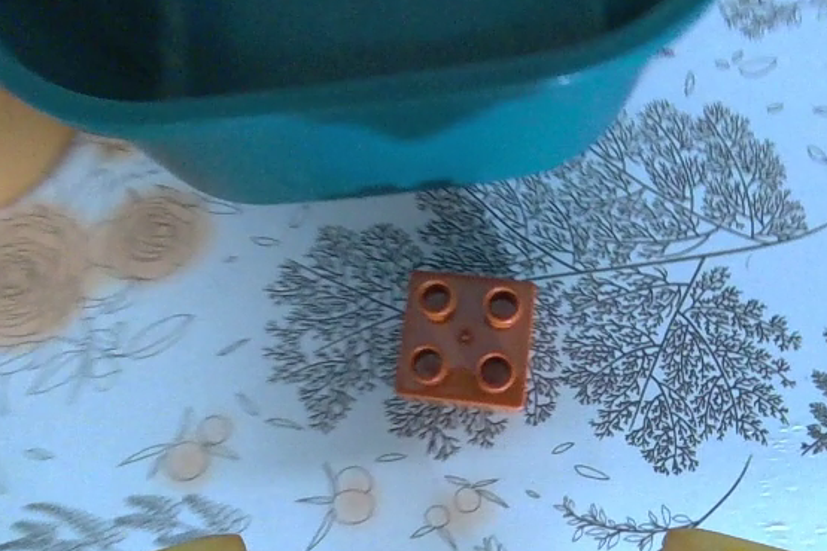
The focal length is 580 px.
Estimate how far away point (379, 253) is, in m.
0.167
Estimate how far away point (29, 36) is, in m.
0.121
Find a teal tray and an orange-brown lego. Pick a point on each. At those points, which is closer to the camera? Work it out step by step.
Teal tray: pixel (355, 118), depth ≈ 10.9 cm
Orange-brown lego: pixel (467, 340), depth ≈ 13.9 cm
Depths: 10.9 < 13.9
Answer: teal tray
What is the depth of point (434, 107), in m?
0.110
